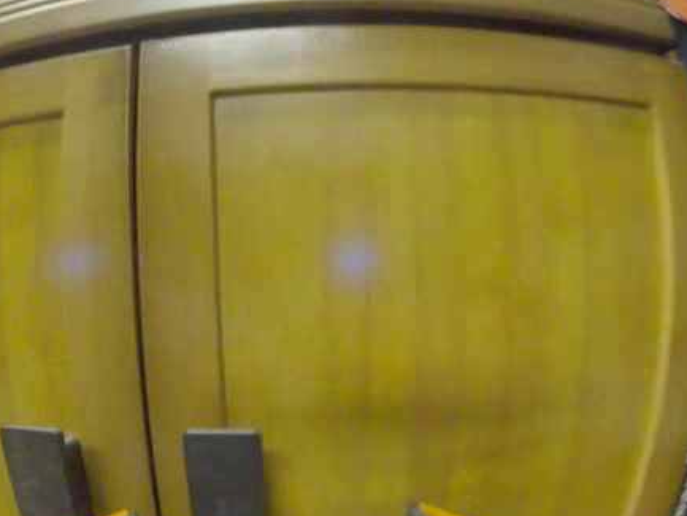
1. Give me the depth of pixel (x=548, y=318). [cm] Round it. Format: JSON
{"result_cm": 21}
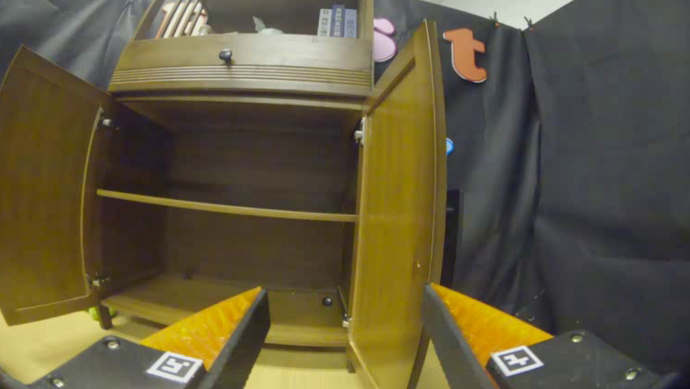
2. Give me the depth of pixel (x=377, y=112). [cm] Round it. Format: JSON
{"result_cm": 41}
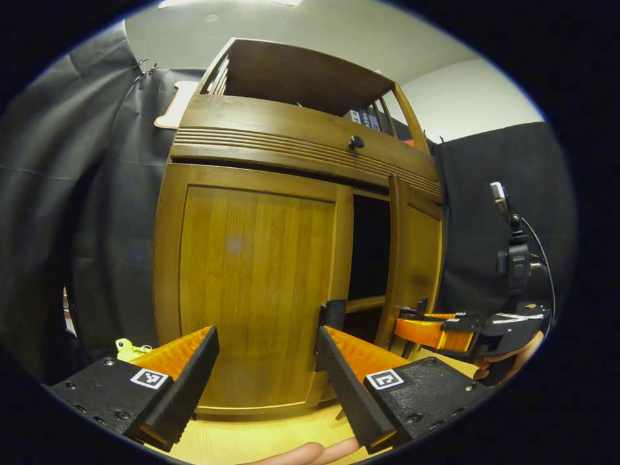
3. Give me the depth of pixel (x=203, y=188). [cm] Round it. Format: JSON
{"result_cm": 23}
